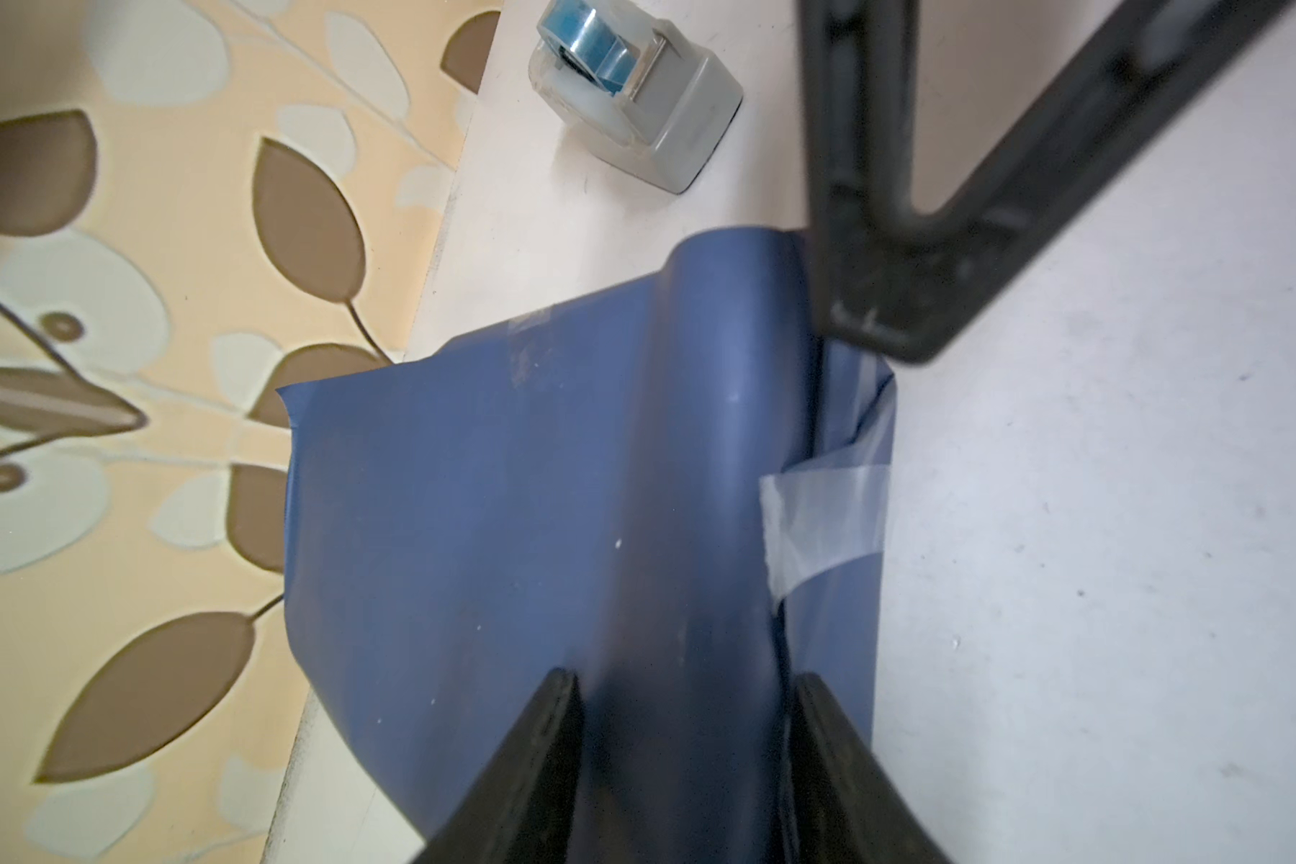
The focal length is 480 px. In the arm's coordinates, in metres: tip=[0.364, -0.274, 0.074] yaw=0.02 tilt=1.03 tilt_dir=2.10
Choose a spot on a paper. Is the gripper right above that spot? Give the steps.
Paper: pixel (464, 486)
Where the gripper would land: (685, 709)
Gap right in the picture: about -0.074 m
Gap up in the picture: about 0.052 m
Picture right, in the arm's axes = (cos(yaw), sin(yaw)) = (cos(0.02), sin(0.02)) = (1.000, 0.020)
Picture up, in the arm's axes = (-sin(yaw), cos(yaw)) = (-0.020, 1.000)
Move = gap right * picture right + gap up * picture up = -0.074 * (1.000, 0.020) + 0.052 * (-0.020, 1.000) = (-0.075, 0.051) m
Goal = tip + move = (0.364, -0.274) + (-0.075, 0.051) = (0.289, -0.223) m
Distance to move = sqrt((-0.075)^2 + 0.051^2) = 0.091 m
Lined up (within 0.02 m)? 0.091 >= 0.02, so no
